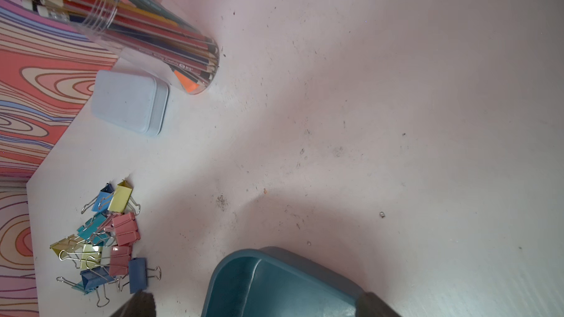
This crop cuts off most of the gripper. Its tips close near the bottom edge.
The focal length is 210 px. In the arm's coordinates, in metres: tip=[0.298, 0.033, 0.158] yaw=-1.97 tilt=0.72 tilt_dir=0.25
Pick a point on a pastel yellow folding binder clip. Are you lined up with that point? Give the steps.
Pastel yellow folding binder clip: at (118, 204)
Where the gripper would land, going straight down: (326, 247)
Error right in the image ≈ -0.381 m
Error up in the image ≈ 0.044 m
Image right, in the arm's axes = (cos(yaw), sin(yaw)) = (cos(-1.97), sin(-1.97)) = (-0.389, -0.921)
Image up, in the arm's axes = (-sin(yaw), cos(yaw)) = (0.921, -0.389)
Move = error right × image right + error up × image up = -0.381 × (-0.389, -0.921) + 0.044 × (0.921, -0.389) = (0.189, 0.334) m
New position = tip + move = (0.298, 0.033) + (0.189, 0.334) = (0.487, 0.367) m
Distance to move = √(0.189² + 0.334²) = 0.384 m
Lined up (within 0.02 m)? 0.384 ≥ 0.02, so no
